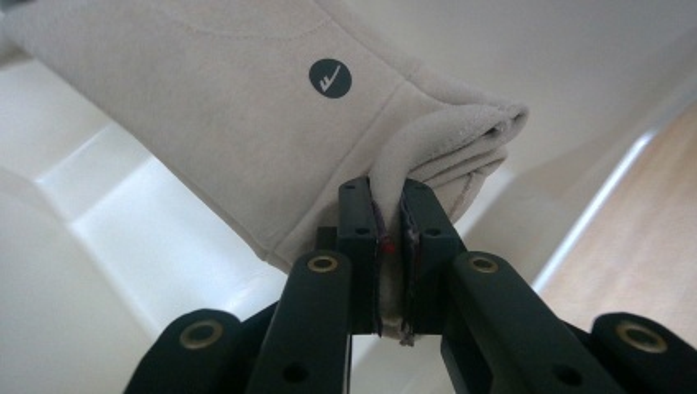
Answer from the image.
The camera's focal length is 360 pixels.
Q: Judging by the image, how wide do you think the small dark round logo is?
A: 1.6 centimeters
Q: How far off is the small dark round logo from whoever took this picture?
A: 14.2 centimeters
